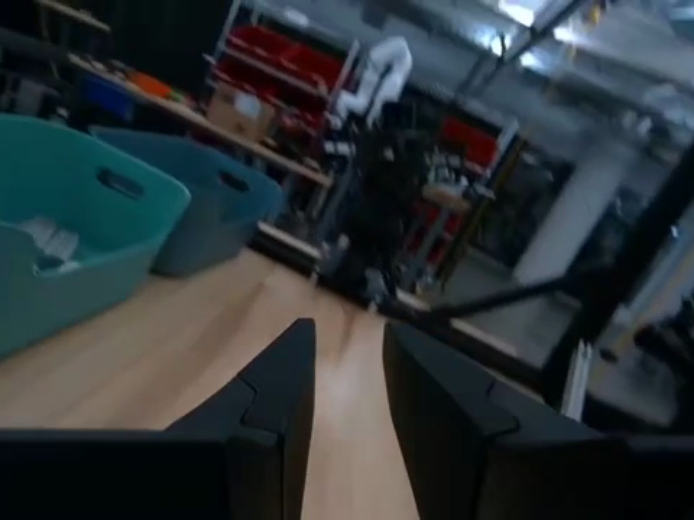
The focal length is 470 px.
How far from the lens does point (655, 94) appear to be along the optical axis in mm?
4533

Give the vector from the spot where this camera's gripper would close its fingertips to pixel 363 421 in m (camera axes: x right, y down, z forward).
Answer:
(0.013, 0.139, 0.352)

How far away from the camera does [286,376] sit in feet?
0.24

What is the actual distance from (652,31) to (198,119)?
3.90 m

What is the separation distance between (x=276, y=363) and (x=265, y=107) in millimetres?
2844

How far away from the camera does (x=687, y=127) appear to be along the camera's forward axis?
15.775 ft

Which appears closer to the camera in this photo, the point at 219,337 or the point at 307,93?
the point at 219,337

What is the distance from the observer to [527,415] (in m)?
0.06

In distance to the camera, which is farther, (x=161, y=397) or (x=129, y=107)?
(x=129, y=107)

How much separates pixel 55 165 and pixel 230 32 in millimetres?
4084

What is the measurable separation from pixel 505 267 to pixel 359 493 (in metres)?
5.23

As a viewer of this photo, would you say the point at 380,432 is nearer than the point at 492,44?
Yes

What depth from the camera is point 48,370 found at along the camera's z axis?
1.064 ft

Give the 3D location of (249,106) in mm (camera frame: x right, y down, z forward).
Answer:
(-578, -905, 2723)

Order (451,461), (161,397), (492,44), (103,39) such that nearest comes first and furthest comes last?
1. (451,461)
2. (161,397)
3. (103,39)
4. (492,44)

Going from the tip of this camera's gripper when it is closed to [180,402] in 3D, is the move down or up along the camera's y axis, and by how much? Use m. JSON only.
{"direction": "down", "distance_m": 0.093}

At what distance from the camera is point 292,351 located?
0.279 feet

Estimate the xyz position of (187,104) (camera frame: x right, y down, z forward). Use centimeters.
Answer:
(-105.9, -102.7, 302.7)

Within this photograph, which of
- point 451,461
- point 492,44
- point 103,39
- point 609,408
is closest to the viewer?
point 451,461

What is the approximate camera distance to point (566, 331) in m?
0.77

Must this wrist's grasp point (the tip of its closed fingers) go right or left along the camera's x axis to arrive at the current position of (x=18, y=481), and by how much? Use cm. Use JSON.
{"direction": "left", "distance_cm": 2.7}

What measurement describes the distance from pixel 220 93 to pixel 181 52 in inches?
65.98

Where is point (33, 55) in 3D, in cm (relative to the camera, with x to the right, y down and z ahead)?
(-228.0, -149.1, 323.5)

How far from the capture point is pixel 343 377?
523 mm

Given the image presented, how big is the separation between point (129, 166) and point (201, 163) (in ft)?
0.90

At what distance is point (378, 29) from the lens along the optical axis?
453.0 cm

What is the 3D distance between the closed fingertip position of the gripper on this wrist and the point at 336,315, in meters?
0.58
